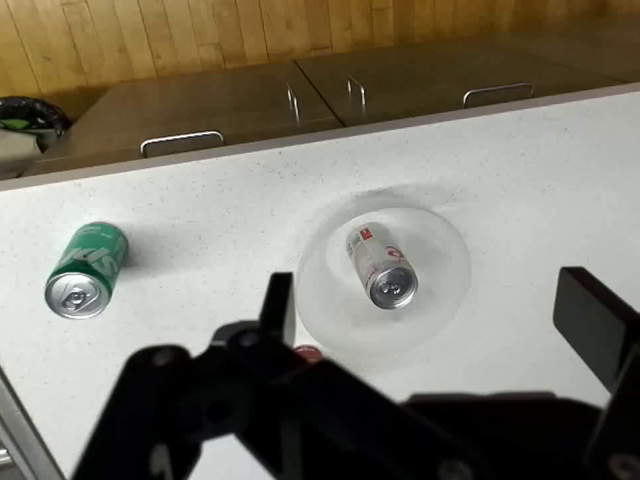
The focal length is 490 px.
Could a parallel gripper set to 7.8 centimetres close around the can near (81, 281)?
Yes
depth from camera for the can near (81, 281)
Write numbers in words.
Forty-five centimetres
